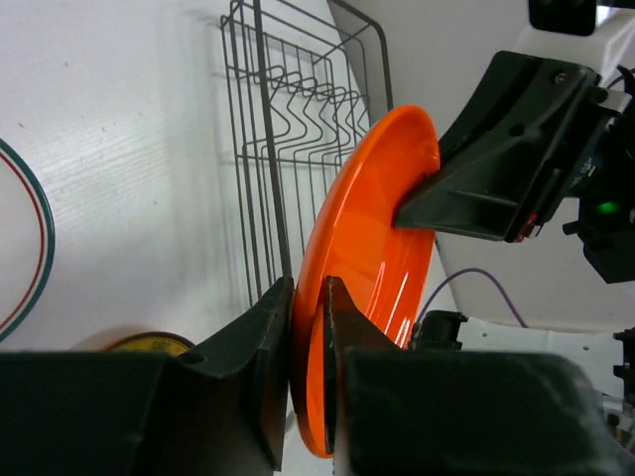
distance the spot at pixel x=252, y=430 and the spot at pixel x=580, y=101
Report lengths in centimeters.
22.2 cm.
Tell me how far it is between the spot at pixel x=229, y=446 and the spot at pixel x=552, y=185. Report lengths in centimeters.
22.0 cm.
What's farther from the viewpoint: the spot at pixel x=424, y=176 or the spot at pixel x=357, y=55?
The spot at pixel x=357, y=55.
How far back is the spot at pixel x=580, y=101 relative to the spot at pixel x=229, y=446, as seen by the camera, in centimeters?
13.6 cm.
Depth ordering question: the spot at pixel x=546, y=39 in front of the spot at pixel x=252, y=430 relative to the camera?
No.
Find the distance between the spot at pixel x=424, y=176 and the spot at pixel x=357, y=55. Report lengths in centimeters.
62.7 cm.
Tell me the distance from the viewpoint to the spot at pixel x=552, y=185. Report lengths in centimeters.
21.5 cm.
